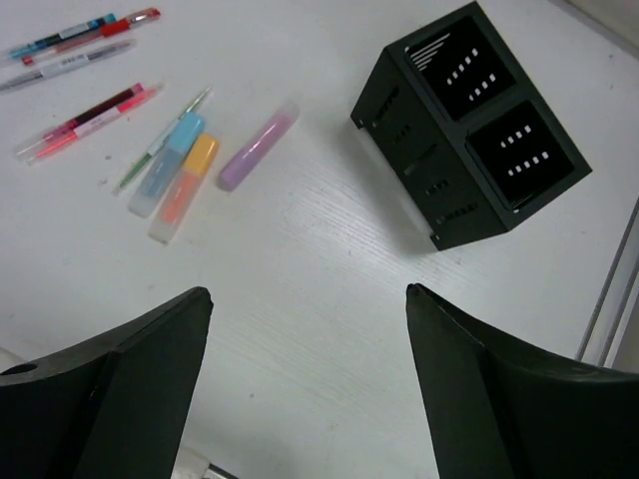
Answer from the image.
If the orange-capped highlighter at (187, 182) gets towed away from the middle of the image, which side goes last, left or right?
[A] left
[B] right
[B]
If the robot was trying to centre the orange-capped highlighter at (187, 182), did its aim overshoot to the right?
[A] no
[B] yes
[B]
